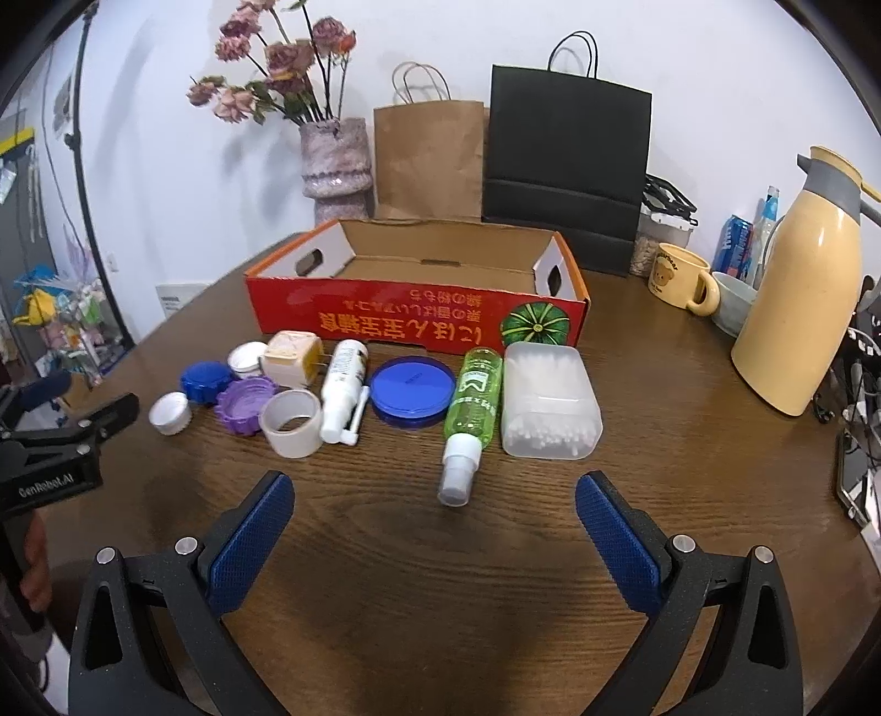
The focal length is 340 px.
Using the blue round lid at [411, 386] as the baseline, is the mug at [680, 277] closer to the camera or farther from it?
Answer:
farther
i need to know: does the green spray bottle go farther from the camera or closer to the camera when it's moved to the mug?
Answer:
farther
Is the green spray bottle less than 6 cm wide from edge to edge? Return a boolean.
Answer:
true
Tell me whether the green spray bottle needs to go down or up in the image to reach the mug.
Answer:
up
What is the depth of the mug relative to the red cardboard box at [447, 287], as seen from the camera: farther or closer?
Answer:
farther
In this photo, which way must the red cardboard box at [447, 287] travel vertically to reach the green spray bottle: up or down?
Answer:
down
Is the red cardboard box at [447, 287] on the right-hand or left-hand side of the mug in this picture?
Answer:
left
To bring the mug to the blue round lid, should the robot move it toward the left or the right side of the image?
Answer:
left
